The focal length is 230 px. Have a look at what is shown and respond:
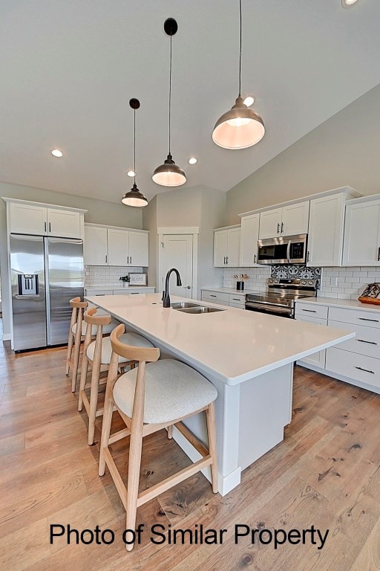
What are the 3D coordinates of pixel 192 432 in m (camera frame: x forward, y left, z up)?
(1.55, -0.02, -0.97)

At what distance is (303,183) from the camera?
3.63 m

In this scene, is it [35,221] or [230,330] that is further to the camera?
[35,221]

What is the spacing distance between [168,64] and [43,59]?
3.98ft

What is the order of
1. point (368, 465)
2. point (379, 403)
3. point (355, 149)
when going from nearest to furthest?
point (368, 465), point (379, 403), point (355, 149)

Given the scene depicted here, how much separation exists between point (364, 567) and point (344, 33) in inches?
156

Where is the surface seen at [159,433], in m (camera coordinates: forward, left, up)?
(1.82, 0.24, -1.16)

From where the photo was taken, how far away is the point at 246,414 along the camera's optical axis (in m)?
1.39

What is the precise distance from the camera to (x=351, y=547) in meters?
1.08

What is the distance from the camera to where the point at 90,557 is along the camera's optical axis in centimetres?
103

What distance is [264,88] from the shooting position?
2768 mm

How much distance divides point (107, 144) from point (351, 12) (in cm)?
295

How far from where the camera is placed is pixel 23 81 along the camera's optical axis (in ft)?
7.89

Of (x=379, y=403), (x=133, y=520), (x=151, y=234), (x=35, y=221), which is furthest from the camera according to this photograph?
(x=151, y=234)

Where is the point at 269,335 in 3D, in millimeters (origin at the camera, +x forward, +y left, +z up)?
(1337, -454, -288)

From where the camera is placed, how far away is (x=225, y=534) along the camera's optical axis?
3.70 ft

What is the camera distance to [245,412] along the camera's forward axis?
138 centimetres

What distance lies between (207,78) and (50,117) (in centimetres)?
192

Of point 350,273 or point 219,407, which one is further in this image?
point 350,273

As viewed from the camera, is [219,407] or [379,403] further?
[379,403]

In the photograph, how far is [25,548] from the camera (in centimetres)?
106

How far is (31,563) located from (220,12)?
385cm

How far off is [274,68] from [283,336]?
298 centimetres
